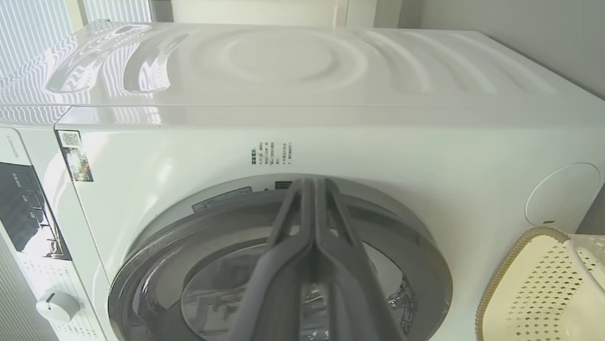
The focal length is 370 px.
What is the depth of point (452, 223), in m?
0.505
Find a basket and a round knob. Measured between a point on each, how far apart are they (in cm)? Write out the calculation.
Basket: pixel (602, 329), depth ~ 52.5 cm
Round knob: pixel (59, 306), depth ~ 52.2 cm
Difference across the image ~ 79.7 cm
Depth difference = 52.5 - 52.2 = 0.3 cm
Distance = sqrt(difference across the image**2 + depth difference**2) = sqrt(79.7**2 + 0.3**2) = 79.7 cm
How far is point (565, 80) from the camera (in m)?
0.567
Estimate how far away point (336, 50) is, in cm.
64.4
